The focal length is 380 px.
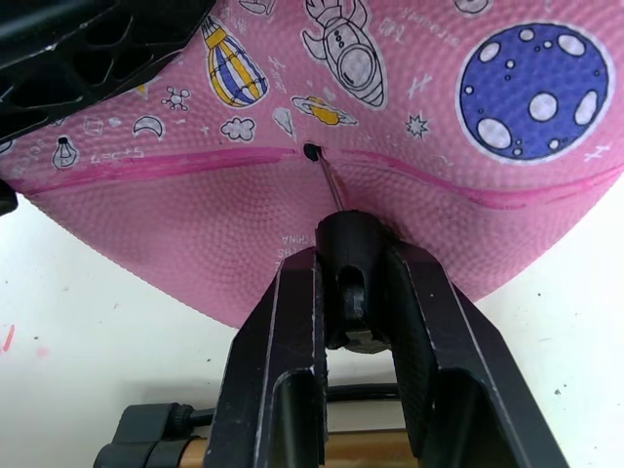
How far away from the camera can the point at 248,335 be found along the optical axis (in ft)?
0.22

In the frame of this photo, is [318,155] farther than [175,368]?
No

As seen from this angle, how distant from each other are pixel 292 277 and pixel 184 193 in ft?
0.15

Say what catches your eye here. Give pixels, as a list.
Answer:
- needle (331,187)

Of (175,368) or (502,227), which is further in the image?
(175,368)

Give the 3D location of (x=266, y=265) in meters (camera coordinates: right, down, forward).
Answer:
(-0.014, 0.011, 0.116)

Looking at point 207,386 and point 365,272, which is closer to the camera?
point 365,272

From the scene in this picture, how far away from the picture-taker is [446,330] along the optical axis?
0.06m

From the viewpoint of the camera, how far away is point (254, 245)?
0.12 metres

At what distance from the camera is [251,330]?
0.219 ft

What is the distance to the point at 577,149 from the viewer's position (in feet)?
0.22

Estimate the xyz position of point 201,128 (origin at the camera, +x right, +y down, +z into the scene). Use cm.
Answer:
(-2.9, -2.6, 9.9)

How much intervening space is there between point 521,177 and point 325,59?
0.04m

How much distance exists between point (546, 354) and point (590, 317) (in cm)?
2.6

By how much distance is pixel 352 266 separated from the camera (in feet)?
0.27

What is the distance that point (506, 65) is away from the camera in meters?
0.06

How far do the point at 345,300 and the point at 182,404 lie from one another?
6.14 inches

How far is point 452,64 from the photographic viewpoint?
65 millimetres
